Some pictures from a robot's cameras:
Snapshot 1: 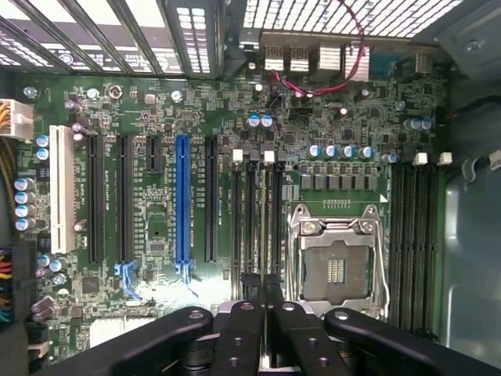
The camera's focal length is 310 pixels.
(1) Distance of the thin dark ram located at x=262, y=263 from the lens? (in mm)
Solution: 231
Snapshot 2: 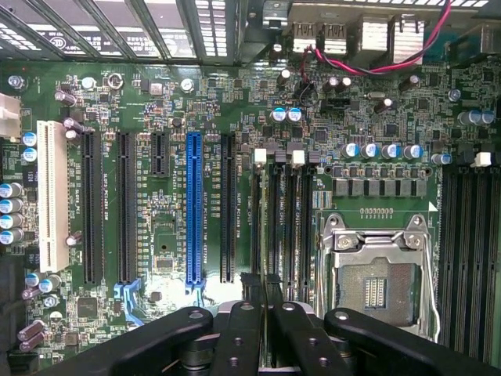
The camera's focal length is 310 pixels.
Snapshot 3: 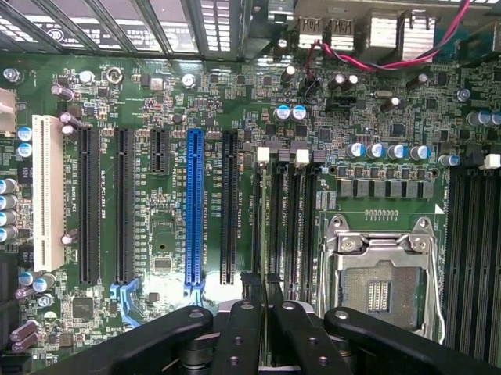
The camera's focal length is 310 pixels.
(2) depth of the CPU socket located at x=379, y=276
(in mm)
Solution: 191
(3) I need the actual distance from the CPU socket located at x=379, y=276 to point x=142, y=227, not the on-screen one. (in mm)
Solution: 149
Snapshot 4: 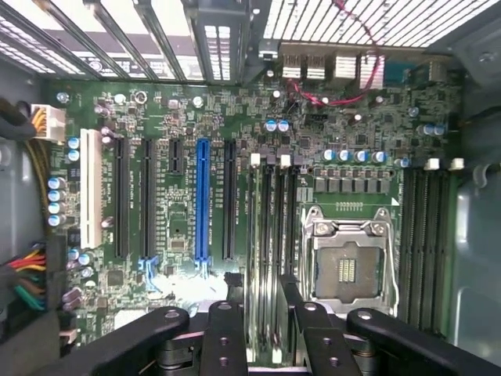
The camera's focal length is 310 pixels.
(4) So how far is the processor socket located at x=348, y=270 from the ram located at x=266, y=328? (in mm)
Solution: 80
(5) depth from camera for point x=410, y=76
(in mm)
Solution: 239
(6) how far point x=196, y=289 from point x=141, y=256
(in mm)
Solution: 49
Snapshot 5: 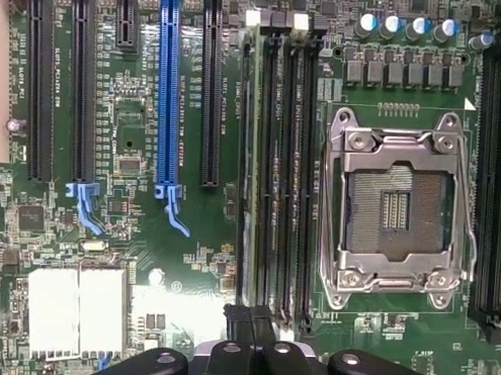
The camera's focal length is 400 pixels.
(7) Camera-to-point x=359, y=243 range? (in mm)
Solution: 203
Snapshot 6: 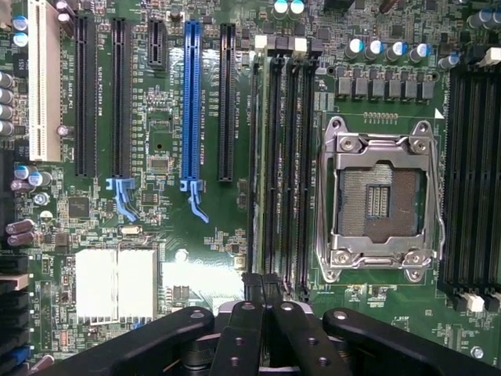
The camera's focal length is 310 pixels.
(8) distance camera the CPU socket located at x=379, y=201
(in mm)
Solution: 191
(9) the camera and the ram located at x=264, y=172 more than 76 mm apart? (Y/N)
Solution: Y.
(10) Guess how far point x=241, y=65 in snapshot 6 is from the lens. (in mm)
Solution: 183
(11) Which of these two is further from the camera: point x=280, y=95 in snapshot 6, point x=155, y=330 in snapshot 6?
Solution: point x=280, y=95 in snapshot 6
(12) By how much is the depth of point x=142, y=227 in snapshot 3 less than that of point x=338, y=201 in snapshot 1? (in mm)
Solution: 53
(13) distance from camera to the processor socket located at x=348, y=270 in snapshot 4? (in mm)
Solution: 246
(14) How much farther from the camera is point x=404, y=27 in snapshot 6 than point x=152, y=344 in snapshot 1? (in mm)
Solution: 105
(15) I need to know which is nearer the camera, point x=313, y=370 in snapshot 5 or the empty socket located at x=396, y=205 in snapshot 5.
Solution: point x=313, y=370 in snapshot 5
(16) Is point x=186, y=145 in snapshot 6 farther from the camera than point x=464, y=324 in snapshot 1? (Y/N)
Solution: N.
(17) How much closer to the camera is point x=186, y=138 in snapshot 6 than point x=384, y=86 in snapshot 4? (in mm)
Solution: 64
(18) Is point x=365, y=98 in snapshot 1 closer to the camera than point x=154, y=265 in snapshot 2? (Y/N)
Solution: N.
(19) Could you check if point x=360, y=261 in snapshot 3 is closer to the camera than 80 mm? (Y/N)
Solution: N.
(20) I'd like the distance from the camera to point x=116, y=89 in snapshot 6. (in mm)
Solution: 177
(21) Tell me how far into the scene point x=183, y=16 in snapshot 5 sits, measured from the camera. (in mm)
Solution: 195
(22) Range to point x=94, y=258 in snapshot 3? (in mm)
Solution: 179
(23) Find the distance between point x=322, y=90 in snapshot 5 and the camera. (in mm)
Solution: 202
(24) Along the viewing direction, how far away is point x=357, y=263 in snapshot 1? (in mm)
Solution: 237
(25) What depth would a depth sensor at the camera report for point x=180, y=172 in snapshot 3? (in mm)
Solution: 183
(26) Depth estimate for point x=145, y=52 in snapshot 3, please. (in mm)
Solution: 173
